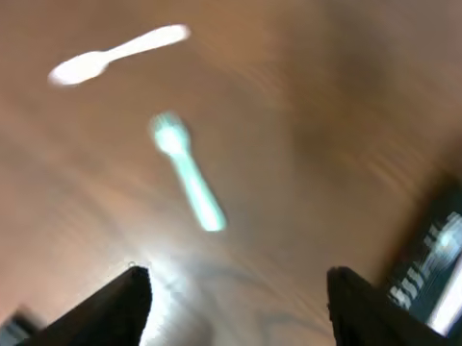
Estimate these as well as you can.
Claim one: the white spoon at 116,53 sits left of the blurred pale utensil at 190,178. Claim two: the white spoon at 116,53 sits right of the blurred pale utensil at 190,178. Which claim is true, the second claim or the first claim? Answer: the first claim
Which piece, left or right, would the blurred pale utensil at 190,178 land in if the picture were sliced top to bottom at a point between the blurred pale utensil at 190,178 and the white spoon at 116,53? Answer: right
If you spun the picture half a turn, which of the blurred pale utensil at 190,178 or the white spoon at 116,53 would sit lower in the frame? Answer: the white spoon
